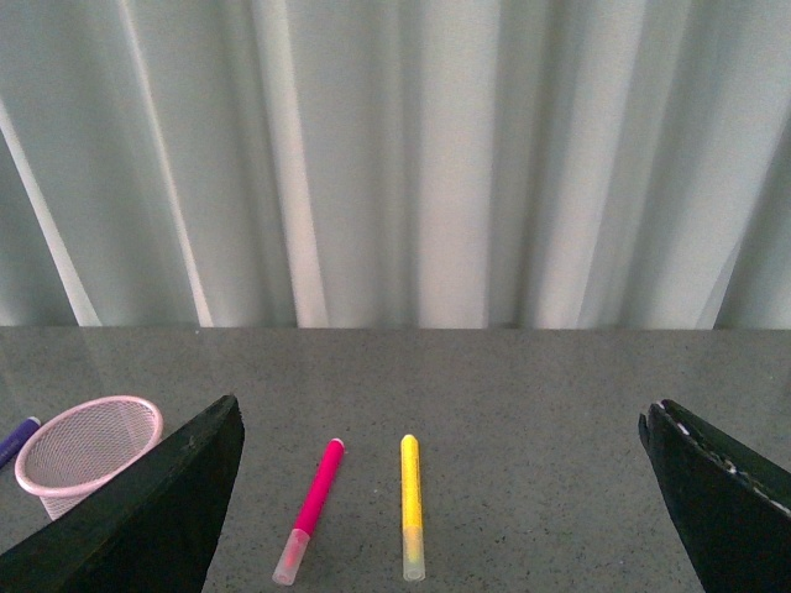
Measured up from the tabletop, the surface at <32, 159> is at 9.1 in.
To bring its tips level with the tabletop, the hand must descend 10.8 in.
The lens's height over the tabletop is 13.5 in.
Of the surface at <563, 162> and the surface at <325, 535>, the surface at <325, 535> is lower.
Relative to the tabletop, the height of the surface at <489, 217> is 6.1 in.
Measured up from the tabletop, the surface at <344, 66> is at 12.4 in.
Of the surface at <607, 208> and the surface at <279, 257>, the surface at <279, 257> is lower.
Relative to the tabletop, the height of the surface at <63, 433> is 3.4 in.
